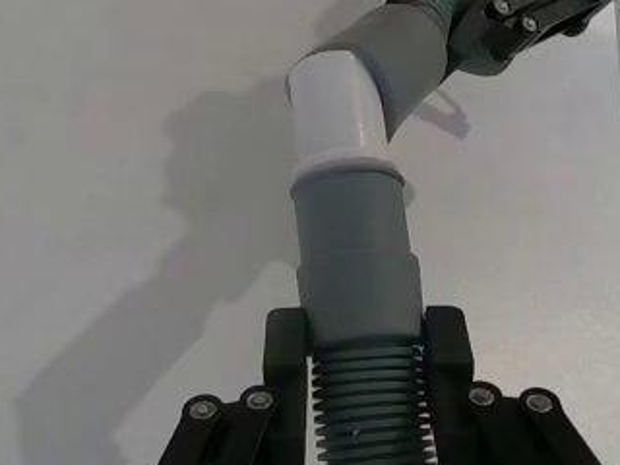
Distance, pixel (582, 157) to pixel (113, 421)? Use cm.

26cm

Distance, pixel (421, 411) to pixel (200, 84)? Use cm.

21cm

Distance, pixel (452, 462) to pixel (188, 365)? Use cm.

12cm

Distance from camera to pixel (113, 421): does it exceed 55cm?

No

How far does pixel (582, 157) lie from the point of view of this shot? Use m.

0.37m

